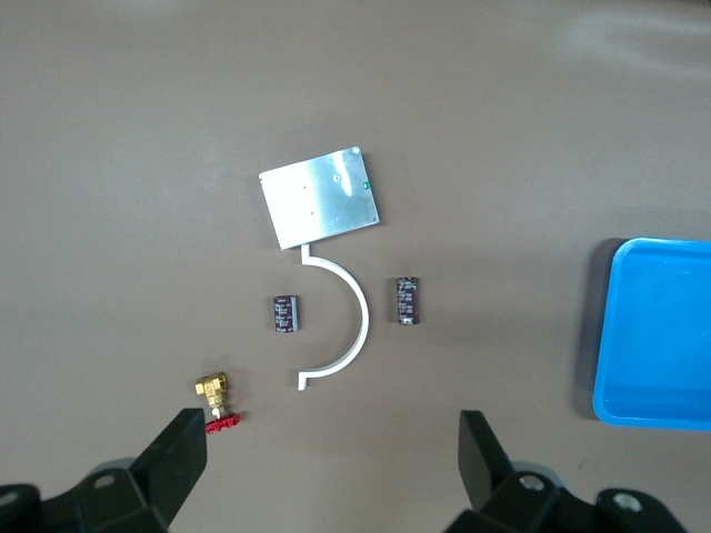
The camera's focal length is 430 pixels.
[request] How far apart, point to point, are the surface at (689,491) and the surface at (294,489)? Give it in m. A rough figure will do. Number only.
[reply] 0.59
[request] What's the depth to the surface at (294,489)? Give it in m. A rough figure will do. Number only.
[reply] 0.63
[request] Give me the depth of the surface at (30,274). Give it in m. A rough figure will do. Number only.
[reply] 0.58
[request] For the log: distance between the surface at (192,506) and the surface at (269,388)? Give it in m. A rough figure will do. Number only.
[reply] 0.21
